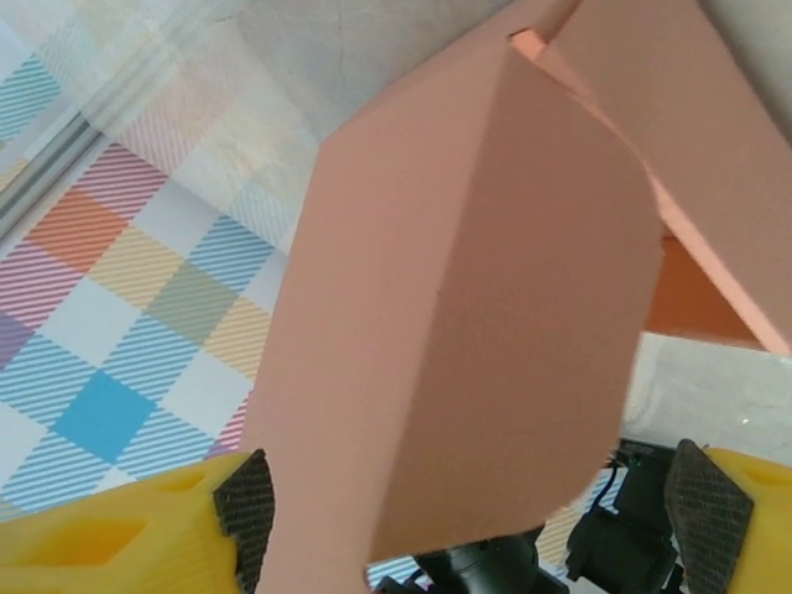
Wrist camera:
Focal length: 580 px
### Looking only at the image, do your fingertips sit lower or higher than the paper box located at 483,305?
lower

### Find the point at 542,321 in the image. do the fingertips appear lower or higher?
lower

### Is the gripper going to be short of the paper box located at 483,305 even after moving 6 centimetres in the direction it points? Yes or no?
no

